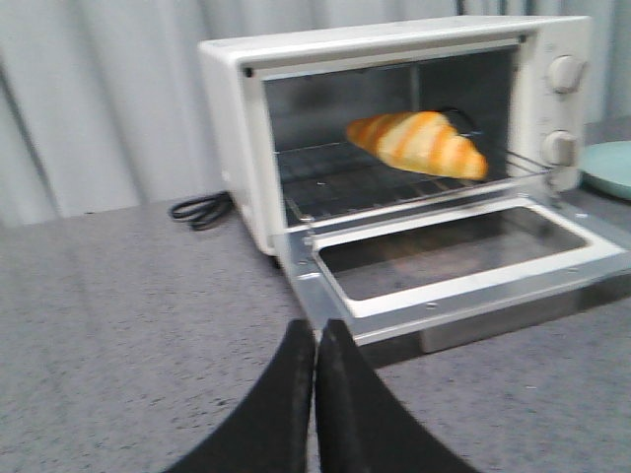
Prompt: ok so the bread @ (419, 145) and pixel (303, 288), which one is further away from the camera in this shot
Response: the bread @ (419, 145)

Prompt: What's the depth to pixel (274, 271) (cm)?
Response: approx. 47 cm

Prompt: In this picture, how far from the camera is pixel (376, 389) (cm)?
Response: approx. 8 cm

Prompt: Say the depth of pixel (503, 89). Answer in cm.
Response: approx. 51 cm

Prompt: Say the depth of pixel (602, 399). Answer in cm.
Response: approx. 30 cm

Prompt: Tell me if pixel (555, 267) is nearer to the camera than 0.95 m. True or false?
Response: true

